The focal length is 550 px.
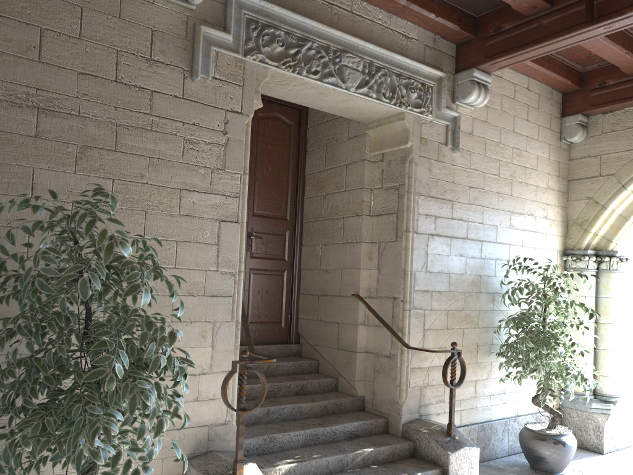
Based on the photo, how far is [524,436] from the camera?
4.09 m

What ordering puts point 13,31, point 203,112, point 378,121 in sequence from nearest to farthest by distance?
point 13,31, point 203,112, point 378,121

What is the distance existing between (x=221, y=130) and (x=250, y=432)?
5.84 ft

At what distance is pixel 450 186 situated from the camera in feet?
13.3

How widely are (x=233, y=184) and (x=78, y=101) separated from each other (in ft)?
2.81

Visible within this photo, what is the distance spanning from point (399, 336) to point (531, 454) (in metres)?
1.39

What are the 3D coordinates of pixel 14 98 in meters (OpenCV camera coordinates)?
(-1.30, -0.71, 2.36)

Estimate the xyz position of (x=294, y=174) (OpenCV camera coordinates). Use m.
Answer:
(-0.19, -0.75, 4.67)

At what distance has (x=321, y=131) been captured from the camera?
4.56 metres

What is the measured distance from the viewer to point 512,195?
14.8 ft

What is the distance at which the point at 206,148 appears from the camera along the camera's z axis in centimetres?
290

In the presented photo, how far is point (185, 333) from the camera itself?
282 centimetres

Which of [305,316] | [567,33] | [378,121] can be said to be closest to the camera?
[567,33]

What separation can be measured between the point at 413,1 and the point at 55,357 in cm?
306

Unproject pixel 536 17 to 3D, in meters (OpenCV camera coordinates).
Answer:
(1.44, -1.60, 3.58)

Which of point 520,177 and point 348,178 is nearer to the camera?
point 348,178

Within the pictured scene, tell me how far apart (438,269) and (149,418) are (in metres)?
2.61

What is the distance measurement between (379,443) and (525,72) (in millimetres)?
3201

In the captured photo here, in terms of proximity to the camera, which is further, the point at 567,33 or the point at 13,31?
the point at 567,33

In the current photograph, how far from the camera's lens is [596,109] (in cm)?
472

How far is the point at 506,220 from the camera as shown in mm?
4475

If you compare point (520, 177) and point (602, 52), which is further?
point (520, 177)

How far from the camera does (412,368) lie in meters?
3.81
